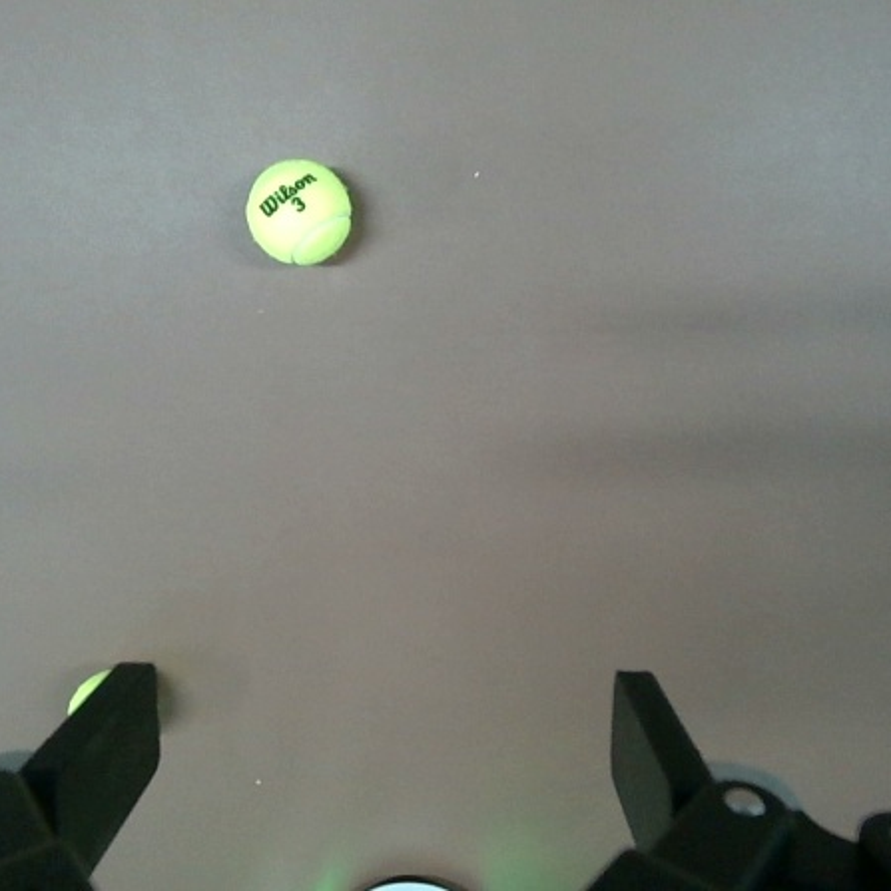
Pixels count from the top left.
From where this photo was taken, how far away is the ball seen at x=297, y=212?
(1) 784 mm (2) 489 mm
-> 2
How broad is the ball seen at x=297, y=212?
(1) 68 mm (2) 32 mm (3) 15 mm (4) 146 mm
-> 1
